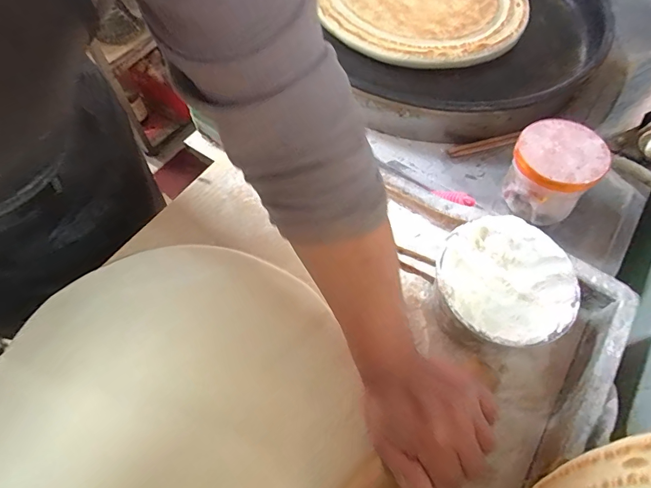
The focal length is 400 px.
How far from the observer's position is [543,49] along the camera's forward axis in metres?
0.66

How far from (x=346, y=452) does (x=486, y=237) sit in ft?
0.81

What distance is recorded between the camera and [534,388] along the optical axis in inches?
15.98

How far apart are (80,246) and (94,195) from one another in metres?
0.07

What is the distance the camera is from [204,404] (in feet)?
1.32

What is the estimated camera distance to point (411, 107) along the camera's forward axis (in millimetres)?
522

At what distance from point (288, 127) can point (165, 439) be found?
311 mm

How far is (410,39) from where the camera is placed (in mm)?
626

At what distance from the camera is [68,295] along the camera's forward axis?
44.8cm

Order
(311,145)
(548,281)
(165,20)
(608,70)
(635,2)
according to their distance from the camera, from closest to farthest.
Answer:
(165,20)
(311,145)
(548,281)
(608,70)
(635,2)

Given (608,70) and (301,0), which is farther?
(608,70)

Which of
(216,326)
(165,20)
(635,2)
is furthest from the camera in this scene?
(635,2)

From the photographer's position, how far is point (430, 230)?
490 millimetres

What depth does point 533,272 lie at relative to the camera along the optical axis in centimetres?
39.2

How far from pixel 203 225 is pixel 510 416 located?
0.40 m

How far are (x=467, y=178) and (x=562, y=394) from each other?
0.28 m

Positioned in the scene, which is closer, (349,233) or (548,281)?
(349,233)

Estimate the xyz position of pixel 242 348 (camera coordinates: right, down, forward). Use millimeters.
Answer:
(-87, 111, 430)

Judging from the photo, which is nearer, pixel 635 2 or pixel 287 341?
pixel 287 341

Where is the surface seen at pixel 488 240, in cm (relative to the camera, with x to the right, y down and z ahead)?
(16.8, -0.4, 40.9)

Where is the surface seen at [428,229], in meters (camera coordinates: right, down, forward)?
(0.126, -0.018, 0.491)

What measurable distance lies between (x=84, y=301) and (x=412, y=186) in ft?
1.29

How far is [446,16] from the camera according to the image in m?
0.65
